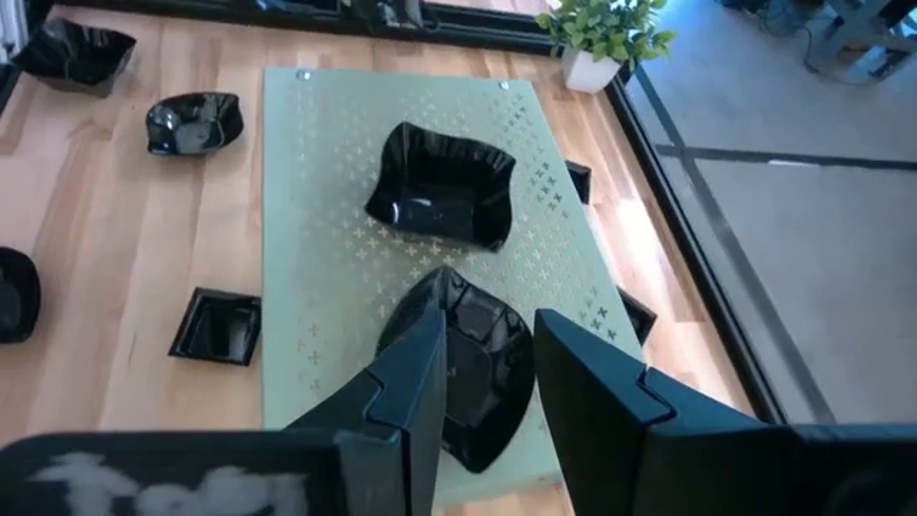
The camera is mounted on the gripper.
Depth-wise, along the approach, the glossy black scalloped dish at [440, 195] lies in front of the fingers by 23 cm.
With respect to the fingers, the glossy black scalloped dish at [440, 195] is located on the left.
